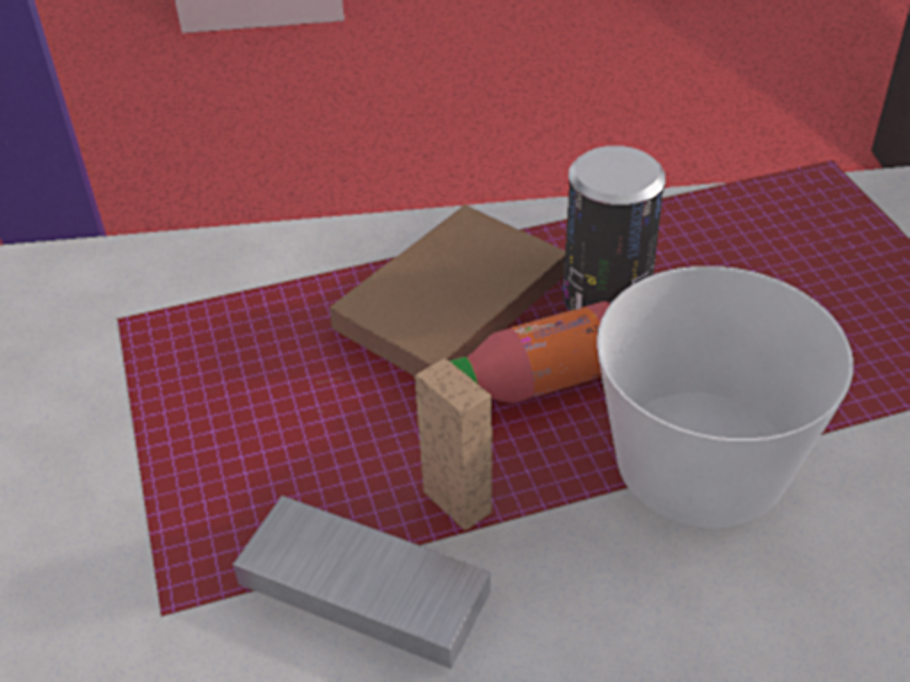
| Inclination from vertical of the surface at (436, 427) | 0 deg |
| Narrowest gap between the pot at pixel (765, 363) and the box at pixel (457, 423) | 7.1 cm |
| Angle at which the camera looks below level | 44 deg |
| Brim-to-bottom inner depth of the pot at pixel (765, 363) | 9.7 cm |
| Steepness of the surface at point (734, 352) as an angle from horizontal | 80 deg |
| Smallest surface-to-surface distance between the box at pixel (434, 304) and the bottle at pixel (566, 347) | 0.8 cm |
